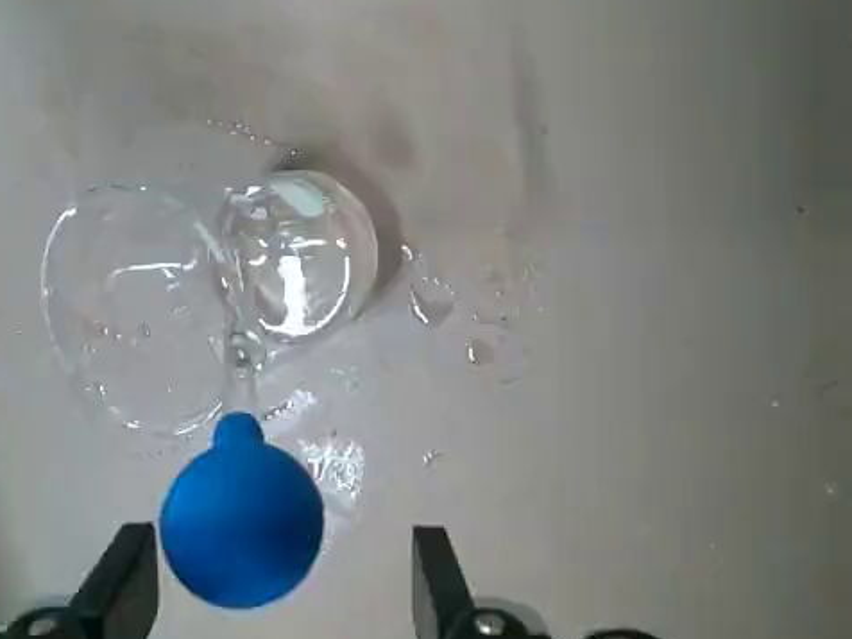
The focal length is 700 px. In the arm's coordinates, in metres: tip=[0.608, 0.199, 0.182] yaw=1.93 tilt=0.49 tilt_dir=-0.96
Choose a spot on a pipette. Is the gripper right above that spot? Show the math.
Pipette: at (240, 509)
Going straight down, the gripper lands at: (286, 551)
Gap right in the image ~ 0.001 m
Gap up in the image ~ 0.021 m
Image right, in the arm's axes = (cos(yaw), sin(yaw)) = (cos(1.93), sin(1.93)) = (-0.352, 0.936)
Image up, in the arm's axes = (-sin(yaw), cos(yaw)) = (-0.936, -0.352)
Move = gap right * image right + gap up * image up = 0.001 * (-0.352, 0.936) + 0.021 * (-0.936, -0.352) = (-0.020, -0.006) m
New position = tip + move = (0.608, 0.199) + (-0.020, -0.006) = (0.588, 0.193) m
Distance to move = sqrt((-0.020)**2 + (-0.006)**2) = 0.021 m
Lined up (within 0.02 m)? 0.021 >= 0.02, so no
